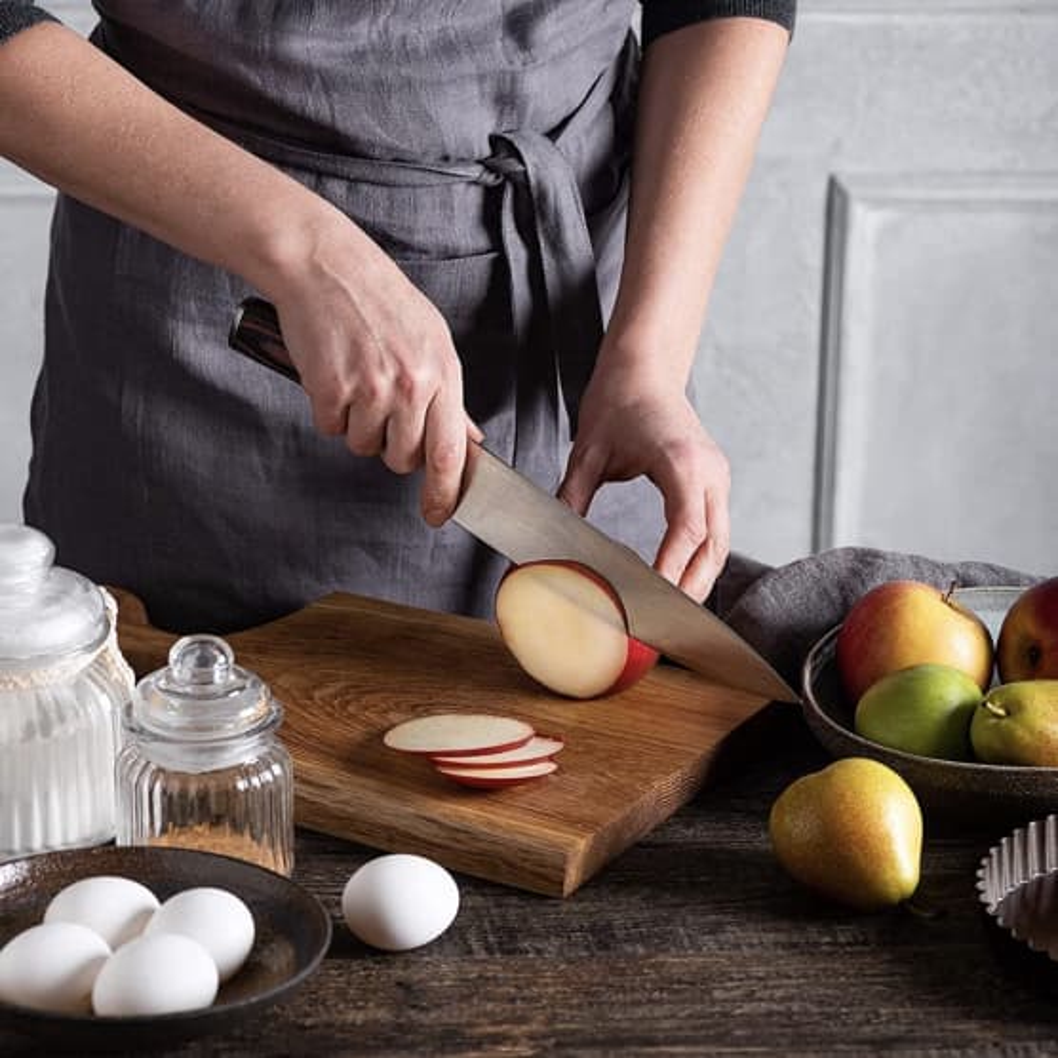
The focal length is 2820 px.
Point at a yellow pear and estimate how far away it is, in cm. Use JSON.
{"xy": [851, 834], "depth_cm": 124.8}
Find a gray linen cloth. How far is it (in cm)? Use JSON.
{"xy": [828, 594], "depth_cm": 152.7}
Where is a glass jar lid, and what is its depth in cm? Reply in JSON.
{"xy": [204, 695], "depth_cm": 122.1}
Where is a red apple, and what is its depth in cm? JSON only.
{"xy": [569, 628], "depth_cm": 146.7}
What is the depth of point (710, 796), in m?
1.402
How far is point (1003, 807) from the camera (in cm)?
131.5
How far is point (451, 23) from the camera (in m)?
1.628
